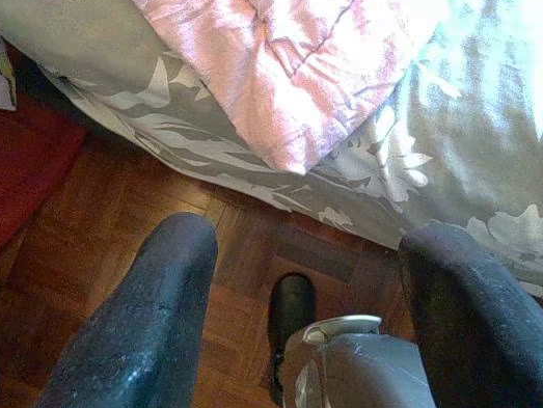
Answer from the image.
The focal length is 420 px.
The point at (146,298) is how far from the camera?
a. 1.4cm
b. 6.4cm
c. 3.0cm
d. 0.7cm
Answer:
b
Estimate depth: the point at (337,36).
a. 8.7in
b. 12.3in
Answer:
a
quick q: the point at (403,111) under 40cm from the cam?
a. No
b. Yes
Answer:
b
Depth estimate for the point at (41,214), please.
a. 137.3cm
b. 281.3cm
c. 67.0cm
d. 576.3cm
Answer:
c
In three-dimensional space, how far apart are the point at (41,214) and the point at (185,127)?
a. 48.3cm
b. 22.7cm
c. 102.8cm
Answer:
a
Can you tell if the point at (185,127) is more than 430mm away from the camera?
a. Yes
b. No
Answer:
b
